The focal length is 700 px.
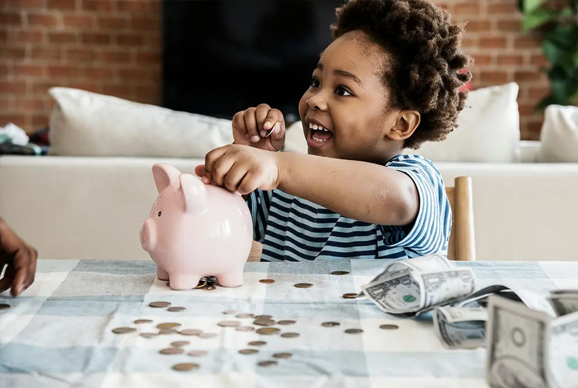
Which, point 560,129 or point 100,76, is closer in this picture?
point 560,129

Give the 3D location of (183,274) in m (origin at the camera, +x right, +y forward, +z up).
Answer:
(-0.12, 0.79, -0.09)

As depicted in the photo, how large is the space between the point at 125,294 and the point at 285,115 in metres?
3.86

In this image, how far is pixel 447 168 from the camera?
6.34ft

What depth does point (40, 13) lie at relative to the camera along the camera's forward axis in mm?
4660

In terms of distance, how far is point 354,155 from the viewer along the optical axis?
119 cm

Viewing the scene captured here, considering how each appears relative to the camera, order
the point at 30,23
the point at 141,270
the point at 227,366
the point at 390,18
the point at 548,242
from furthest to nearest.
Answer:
the point at 30,23 > the point at 548,242 > the point at 390,18 > the point at 141,270 > the point at 227,366

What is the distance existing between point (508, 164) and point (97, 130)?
3.94 feet

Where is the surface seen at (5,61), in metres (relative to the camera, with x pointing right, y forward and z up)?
(-1.92, 4.71, 0.89)

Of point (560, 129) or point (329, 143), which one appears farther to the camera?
point (560, 129)

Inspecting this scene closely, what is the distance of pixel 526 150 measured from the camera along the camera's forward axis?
7.32 feet

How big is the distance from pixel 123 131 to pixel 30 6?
3047mm

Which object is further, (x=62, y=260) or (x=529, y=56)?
(x=529, y=56)

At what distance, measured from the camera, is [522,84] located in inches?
187

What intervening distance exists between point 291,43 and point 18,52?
1848mm

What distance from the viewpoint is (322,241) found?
123 centimetres

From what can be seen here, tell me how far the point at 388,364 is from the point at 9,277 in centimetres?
44

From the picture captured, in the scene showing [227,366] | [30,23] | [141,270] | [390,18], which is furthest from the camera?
[30,23]

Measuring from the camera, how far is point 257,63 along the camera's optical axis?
461cm

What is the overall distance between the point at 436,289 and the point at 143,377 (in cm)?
31

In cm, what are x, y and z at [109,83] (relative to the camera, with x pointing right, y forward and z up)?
(-123, 476, 76)

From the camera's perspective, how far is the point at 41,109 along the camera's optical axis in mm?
4781

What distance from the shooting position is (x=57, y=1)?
4.65 meters
